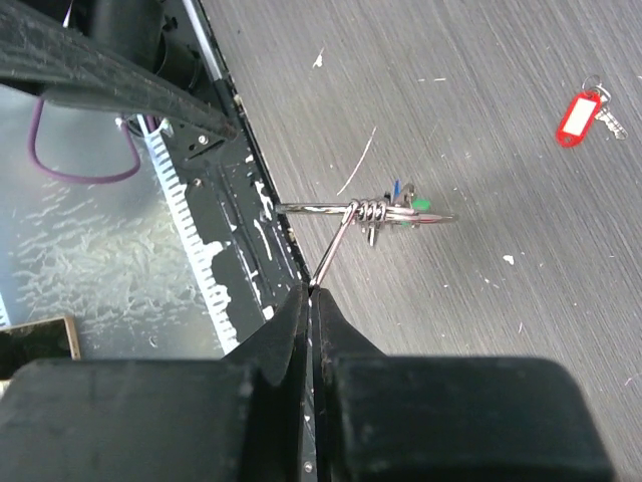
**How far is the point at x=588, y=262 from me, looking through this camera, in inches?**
about 13.7 in

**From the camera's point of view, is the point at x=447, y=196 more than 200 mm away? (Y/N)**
Y

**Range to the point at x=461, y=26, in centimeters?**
about 37.3 cm

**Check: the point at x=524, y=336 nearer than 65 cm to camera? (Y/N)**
Y

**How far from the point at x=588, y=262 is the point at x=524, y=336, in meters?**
about 0.087 m

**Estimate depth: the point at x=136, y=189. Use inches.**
about 19.7 in

